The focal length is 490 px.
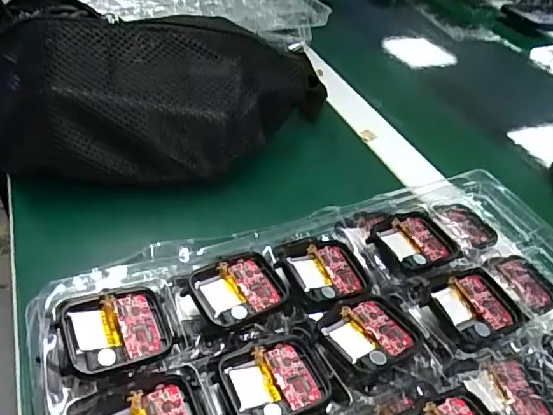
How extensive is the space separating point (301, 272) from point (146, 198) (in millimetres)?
166

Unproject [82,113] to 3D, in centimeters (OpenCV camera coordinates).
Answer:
(-12.9, -6.2, 32.4)

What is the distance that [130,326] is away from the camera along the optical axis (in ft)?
0.711

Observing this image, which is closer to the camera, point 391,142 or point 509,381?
point 509,381

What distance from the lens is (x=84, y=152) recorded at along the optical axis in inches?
13.23

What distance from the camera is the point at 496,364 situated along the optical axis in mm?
238

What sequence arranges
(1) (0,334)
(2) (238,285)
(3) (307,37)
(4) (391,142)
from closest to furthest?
(2) (238,285), (4) (391,142), (3) (307,37), (1) (0,334)

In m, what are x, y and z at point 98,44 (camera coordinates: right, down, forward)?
(-0.120, -0.110, 0.330)

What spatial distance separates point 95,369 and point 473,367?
6.69 inches

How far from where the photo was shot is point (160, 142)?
0.338 m

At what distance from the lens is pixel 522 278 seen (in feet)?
0.948

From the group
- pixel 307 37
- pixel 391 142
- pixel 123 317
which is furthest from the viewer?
pixel 307 37

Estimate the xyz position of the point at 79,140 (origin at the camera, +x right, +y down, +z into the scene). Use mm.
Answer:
(-134, -45, 331)

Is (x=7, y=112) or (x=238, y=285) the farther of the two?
(x=7, y=112)

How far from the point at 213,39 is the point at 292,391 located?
26.0 centimetres

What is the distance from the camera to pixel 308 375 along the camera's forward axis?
0.216m

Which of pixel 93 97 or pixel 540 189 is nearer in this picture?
pixel 93 97

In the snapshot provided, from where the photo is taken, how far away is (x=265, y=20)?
50.7 centimetres

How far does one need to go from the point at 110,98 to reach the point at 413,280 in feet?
0.726

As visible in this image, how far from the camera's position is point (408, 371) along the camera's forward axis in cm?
23.0

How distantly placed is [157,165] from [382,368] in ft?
0.693

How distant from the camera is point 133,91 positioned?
0.326 m

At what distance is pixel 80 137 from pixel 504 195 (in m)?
0.281
